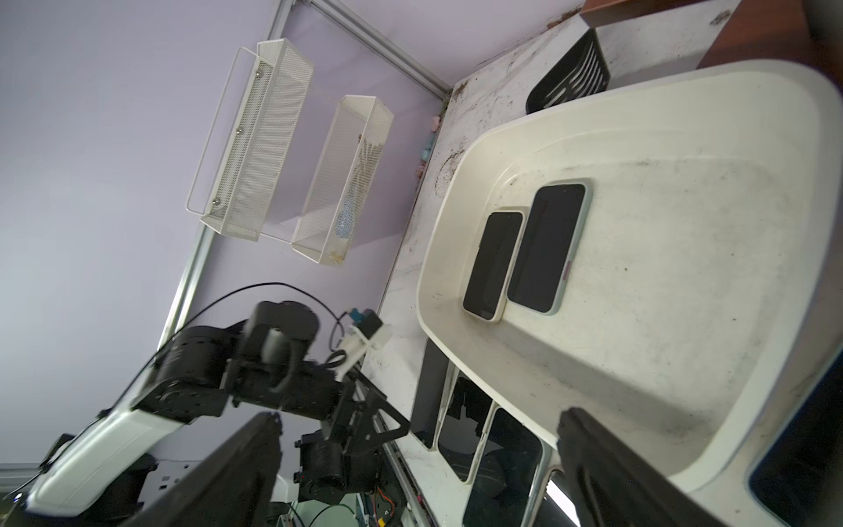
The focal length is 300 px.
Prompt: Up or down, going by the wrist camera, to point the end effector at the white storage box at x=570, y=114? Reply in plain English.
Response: In this camera frame, the fingers aim at the white storage box at x=570, y=114 once they move up.

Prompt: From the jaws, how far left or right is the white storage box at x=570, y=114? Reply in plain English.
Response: The TCP must translate sideways to align with the white storage box at x=570, y=114, by 159 mm to the right.

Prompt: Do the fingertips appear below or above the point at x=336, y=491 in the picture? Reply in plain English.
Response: In the picture, the fingertips are above the point at x=336, y=491.

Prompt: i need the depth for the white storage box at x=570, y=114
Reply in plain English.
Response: The distance from the camera to the white storage box at x=570, y=114 is 311 mm.

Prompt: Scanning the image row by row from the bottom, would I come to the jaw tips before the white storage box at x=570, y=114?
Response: Yes.

